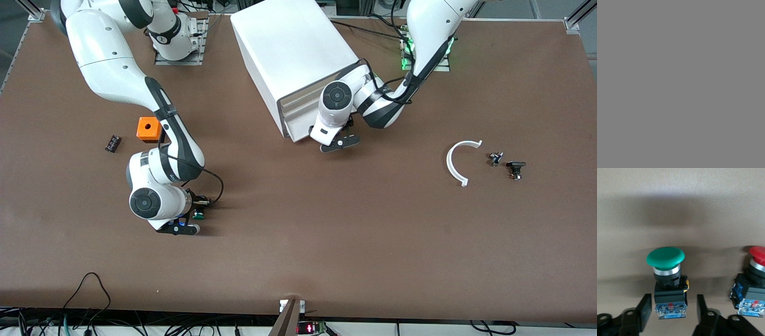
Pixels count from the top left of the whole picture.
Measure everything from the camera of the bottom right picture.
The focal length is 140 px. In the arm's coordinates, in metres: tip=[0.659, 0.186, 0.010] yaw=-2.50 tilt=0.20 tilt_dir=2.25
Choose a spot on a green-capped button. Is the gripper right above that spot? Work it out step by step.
Green-capped button: pixel (666, 256)
Where the gripper would land: (675, 301)
Gap right in the picture ≈ -0.006 m
Gap up in the picture ≈ 0.062 m
Picture right, in the arm's axes = (cos(yaw), sin(yaw)) = (cos(-2.50), sin(-2.50)) = (-0.801, -0.598)
Picture up, in the arm's axes = (-sin(yaw), cos(yaw)) = (0.598, -0.801)
Move = gap right × picture right + gap up × picture up = -0.006 × (-0.801, -0.598) + 0.062 × (0.598, -0.801) = (0.042, -0.046) m
Goal = tip + move = (0.659, 0.186) + (0.042, -0.046) = (0.701, 0.140) m
Distance to move = √(0.042² + (-0.046)²) = 0.062 m
Lined up (within 0.02 m)? 0.062 ≥ 0.02, so no
